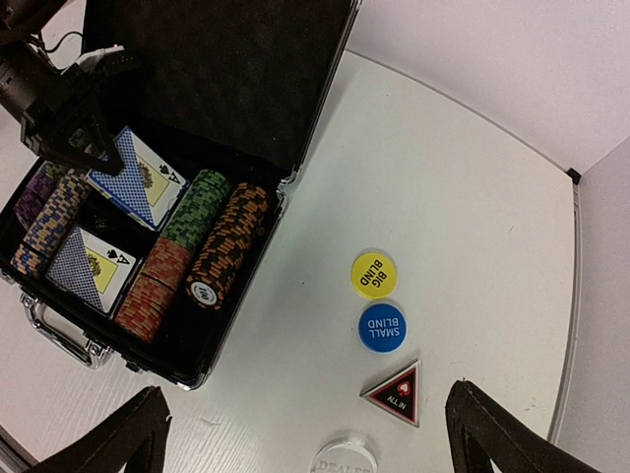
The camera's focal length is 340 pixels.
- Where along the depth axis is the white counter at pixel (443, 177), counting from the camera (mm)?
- Somewhere near 424 millimeters.
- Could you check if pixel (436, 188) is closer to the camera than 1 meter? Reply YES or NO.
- YES
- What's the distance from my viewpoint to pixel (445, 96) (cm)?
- It's 52.8 centimeters away.
